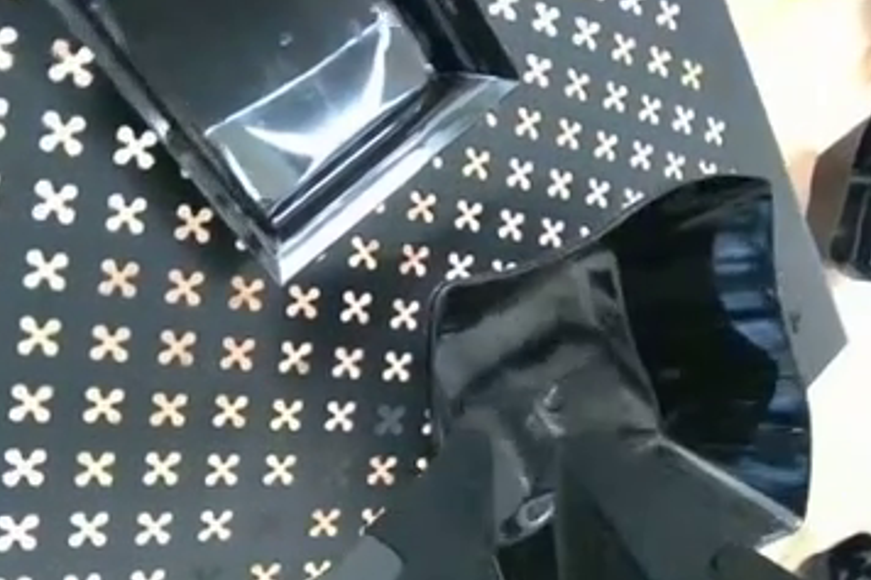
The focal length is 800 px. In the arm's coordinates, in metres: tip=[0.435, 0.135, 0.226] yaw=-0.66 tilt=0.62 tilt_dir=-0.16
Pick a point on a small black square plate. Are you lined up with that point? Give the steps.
Small black square plate: pixel (272, 11)
Where the gripper would land if it went straight down: (354, 413)
Offset right in the image ≈ -0.021 m
Offset up in the image ≈ 0.072 m
Image right, in the arm's axes = (cos(yaw), sin(yaw)) = (cos(-0.66), sin(-0.66)) = (0.790, -0.613)
Image up, in the arm's axes = (-sin(yaw), cos(yaw)) = (0.613, 0.790)
Move = offset right × image right + offset up × image up = -0.021 × (0.790, -0.613) + 0.072 × (0.613, 0.790) = (0.028, 0.070) m
New position = tip + move = (0.435, 0.135) + (0.028, 0.070) = (0.463, 0.205) m
Length of the move = √(0.028² + 0.070²) = 0.075 m
Lined up (within 0.02 m)? 0.075 ≥ 0.02, so no
